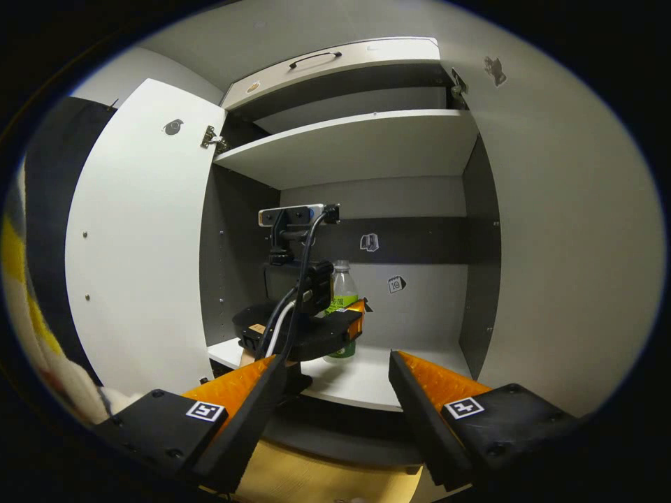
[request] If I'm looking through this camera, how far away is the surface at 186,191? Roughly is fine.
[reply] 33 cm
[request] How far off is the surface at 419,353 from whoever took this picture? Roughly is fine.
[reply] 40 cm
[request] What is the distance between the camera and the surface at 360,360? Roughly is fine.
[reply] 39 cm
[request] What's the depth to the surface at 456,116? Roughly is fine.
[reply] 23 cm
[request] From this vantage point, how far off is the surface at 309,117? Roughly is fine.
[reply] 47 cm
